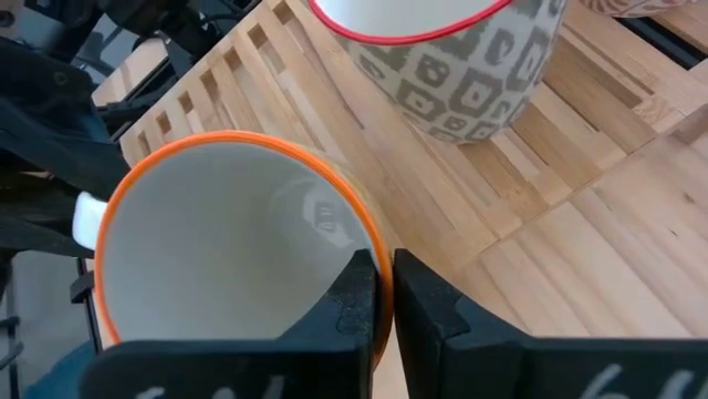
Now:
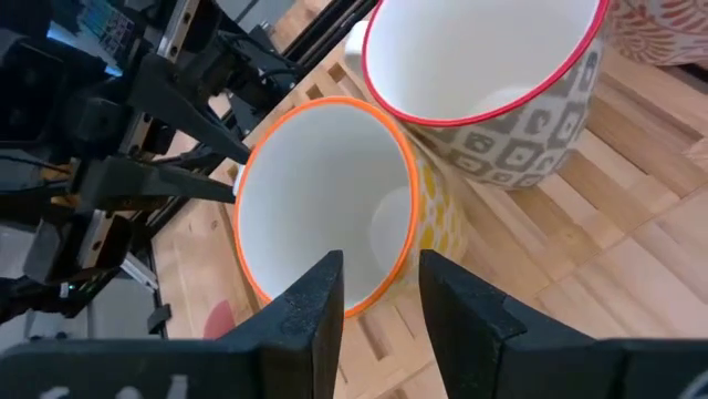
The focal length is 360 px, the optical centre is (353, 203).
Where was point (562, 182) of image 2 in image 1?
[515, 137]
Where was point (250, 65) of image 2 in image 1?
[189, 7]
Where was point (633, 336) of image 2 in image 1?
[565, 296]
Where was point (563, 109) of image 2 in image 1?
[528, 35]
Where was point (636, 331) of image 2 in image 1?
[568, 292]
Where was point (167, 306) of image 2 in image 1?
[91, 273]
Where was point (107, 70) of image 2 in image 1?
out of view
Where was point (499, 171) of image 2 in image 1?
[452, 115]
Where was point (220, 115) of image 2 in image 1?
[154, 64]
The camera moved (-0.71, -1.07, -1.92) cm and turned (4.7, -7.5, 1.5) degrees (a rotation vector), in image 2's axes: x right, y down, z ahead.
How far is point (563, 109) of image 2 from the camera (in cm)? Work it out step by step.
Match in image 1: (528, 35)
Lens distortion: small
Corrected for the turn = (528, 35) rotated by (-4.7, 7.5, -1.5) degrees = (578, 54)
Shift in y = 54 - 109 = -55 px
Pixels from centre = 54 - 203 = -149 px
Depth = (focal length × move down - pixels from centre × move ahead) / shift = (360 × (-1.07) - (-149) × (-1.92)) / (-55) = (-385.2 - 286.08) / (-55) = -671.28 / (-55) = 12.2 cm
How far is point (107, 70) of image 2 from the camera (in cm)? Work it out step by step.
Match in image 1: out of view, so can't triangulate
Depth ≈ 18.8 cm
